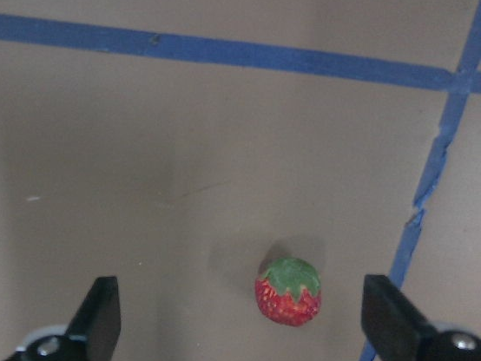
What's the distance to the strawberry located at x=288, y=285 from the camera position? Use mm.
187
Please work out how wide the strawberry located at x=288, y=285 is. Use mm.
31
